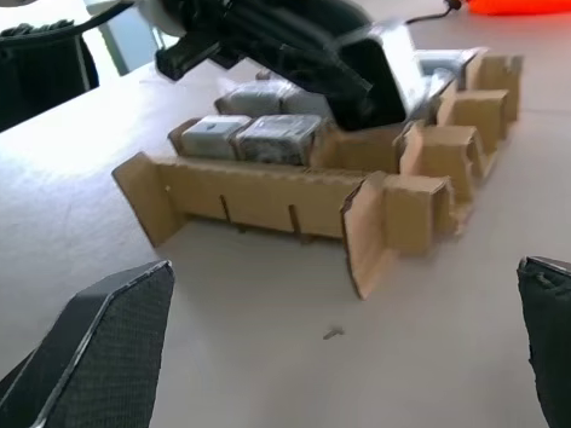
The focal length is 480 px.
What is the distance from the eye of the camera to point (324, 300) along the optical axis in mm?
206

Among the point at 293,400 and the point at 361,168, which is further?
the point at 361,168

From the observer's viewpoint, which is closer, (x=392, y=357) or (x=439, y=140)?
(x=392, y=357)

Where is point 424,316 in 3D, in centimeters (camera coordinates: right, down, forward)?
(5.4, 4.0, 18.4)

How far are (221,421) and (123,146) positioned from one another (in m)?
0.316

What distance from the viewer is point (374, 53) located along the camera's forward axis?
202 mm

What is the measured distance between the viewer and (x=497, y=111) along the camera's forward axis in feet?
0.796

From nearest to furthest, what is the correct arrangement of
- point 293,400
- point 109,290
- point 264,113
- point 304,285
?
point 109,290
point 293,400
point 304,285
point 264,113

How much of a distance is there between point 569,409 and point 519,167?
0.198 metres

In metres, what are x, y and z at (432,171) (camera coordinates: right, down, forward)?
(0.068, -0.020, 0.223)

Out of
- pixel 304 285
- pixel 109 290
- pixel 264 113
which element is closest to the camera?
pixel 109 290

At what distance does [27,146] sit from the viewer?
0.506 m

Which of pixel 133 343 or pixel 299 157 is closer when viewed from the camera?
pixel 133 343

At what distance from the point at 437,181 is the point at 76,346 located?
0.525 feet

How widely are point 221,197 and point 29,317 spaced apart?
0.118 m

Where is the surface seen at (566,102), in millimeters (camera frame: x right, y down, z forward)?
(173, -69, 292)

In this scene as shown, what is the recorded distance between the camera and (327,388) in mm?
168

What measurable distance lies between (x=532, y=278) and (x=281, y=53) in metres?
0.155

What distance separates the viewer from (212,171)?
251 mm

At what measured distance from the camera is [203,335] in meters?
0.206

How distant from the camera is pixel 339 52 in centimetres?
20.7

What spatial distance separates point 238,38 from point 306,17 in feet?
0.146

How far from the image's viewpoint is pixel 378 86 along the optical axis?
0.210 m
